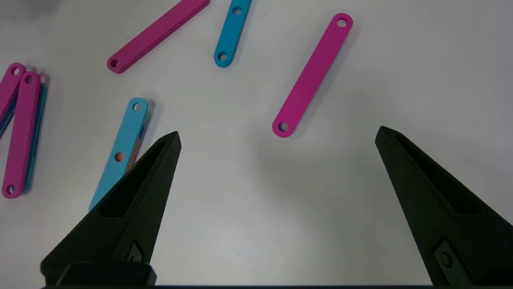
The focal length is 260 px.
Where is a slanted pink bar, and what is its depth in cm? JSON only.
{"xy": [25, 109], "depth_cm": 26.1}
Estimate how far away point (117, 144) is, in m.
0.246
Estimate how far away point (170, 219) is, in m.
0.241
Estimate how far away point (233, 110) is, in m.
0.251
